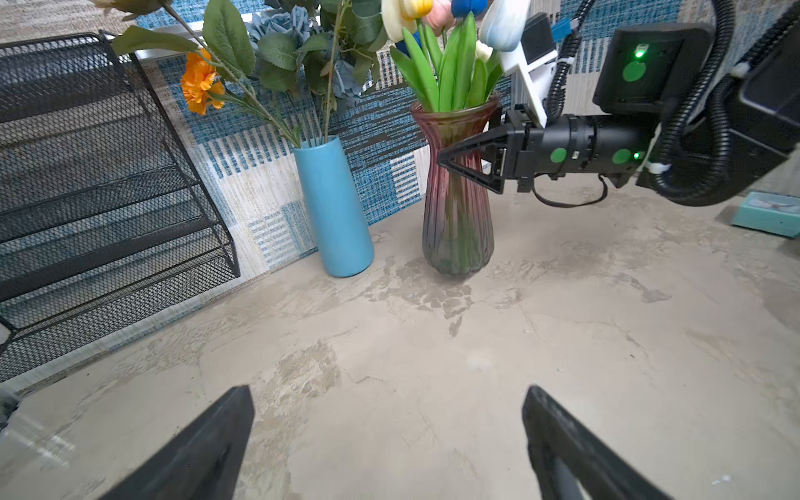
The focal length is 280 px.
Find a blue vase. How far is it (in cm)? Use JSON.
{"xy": [340, 228], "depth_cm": 45.7}
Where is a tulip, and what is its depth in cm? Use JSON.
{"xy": [501, 30], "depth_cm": 23.8}
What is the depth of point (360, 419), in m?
0.299
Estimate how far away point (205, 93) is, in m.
0.367
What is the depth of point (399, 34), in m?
0.303
